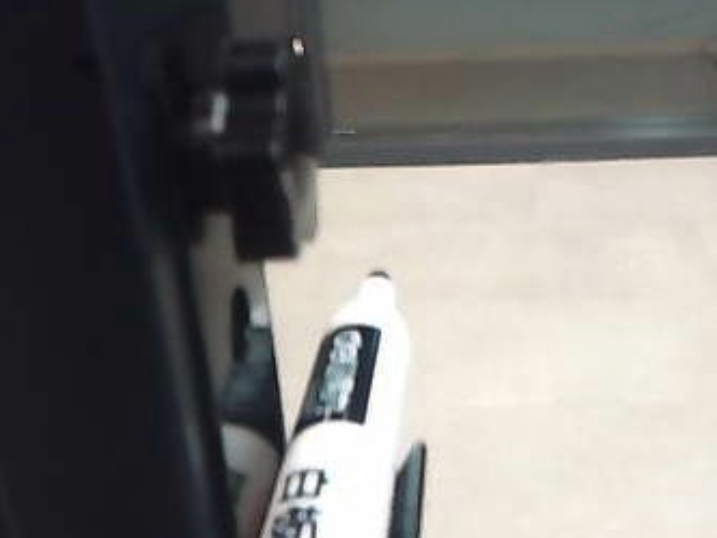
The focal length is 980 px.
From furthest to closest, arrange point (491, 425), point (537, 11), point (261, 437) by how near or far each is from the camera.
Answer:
point (537, 11) > point (491, 425) > point (261, 437)

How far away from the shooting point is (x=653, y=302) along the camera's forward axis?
1656 mm

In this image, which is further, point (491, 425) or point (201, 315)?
point (491, 425)

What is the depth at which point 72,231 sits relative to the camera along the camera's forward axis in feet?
0.28

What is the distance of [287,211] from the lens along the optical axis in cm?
9.5

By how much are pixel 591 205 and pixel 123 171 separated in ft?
6.45

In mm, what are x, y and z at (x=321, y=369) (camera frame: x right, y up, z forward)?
(-5, -15, 143)

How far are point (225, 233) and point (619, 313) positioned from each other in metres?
1.60

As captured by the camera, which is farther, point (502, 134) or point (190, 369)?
point (502, 134)

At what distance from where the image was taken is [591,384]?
4.841 ft

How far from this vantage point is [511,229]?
1913 mm

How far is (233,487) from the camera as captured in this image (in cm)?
10.8

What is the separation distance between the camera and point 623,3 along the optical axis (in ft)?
6.51

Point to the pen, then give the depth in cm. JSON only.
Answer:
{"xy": [317, 517], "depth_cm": 11.2}

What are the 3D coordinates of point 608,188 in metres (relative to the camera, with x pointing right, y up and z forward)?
(0.529, 0.171, 2.045)

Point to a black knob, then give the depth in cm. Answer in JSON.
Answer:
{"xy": [242, 100], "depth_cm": 9.1}

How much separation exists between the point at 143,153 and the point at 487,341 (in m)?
1.53

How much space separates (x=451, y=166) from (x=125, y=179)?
2125 mm

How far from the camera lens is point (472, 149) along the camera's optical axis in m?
2.15
